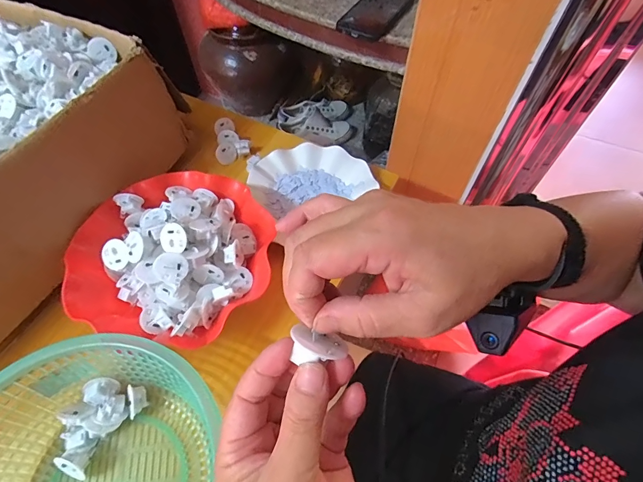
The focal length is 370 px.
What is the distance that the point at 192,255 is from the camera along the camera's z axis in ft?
1.25

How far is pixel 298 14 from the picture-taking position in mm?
651

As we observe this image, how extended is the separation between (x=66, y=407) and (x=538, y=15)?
72.0 centimetres

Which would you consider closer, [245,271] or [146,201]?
[245,271]

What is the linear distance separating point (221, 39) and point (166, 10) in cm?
66.5

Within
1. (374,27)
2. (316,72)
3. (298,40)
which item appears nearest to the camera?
(298,40)

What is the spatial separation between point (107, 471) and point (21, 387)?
0.370 ft

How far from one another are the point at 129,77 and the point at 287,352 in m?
0.41

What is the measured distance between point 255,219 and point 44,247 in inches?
9.11

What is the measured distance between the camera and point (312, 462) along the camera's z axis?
17.2cm

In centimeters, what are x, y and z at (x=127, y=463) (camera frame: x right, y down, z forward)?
(-18.7, 21.5, 35.3)

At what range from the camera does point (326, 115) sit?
1.21m

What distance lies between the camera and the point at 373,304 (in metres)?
0.18

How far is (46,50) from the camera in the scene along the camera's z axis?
0.44 metres

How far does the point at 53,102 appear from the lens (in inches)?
15.69

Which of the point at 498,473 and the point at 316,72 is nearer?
the point at 498,473

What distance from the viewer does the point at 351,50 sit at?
653 millimetres

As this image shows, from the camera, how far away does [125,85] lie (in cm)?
43.6

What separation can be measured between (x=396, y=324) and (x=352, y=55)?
603 mm

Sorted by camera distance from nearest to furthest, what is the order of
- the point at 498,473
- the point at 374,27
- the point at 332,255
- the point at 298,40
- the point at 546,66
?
the point at 332,255
the point at 498,473
the point at 546,66
the point at 298,40
the point at 374,27

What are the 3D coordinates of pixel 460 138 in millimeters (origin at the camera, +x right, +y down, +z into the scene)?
(255, -188, 670)

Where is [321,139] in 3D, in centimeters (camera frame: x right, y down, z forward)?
(0.1, -32.2, 116.1)

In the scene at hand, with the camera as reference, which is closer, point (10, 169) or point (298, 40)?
point (10, 169)
